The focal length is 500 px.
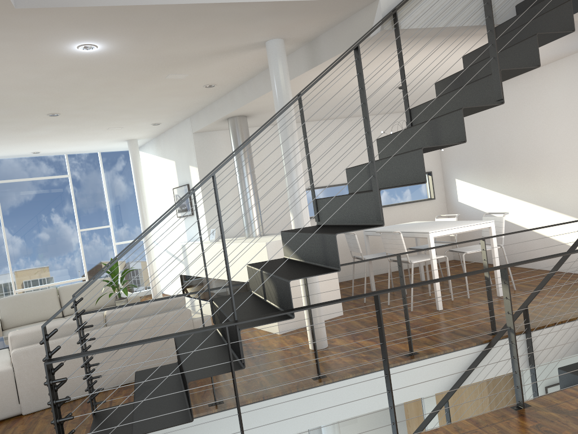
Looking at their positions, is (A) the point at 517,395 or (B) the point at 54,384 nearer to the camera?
(B) the point at 54,384

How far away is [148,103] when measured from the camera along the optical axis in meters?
5.21

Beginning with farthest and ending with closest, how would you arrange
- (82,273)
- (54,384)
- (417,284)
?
(82,273) → (417,284) → (54,384)

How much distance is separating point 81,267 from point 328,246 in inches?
255

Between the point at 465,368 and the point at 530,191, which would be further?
the point at 530,191

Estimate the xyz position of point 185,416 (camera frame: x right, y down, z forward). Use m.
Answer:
(-0.44, 0.79, 2.12)

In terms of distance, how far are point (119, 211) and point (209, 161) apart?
2.60m

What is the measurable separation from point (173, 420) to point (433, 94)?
199 inches

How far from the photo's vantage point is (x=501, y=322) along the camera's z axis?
392 cm

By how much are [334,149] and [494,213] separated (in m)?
2.40

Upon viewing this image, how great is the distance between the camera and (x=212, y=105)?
5652 mm

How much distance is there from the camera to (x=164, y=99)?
5.17 metres

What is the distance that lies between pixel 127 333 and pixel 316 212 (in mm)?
1755

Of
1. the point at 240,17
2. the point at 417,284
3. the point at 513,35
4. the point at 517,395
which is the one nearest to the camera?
the point at 417,284

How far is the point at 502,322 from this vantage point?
12.8 ft

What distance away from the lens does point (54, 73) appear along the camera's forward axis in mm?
3829

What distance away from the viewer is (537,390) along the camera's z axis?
3.61 m

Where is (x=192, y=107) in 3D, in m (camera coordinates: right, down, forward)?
(-1.10, -1.40, 5.70)

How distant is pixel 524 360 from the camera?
3641 millimetres

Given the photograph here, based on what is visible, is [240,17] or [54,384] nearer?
[54,384]

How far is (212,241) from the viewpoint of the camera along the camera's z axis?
5.84 m

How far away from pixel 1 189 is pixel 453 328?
655 cm

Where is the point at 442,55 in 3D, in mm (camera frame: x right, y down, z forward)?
(1285, -1461, 4196)
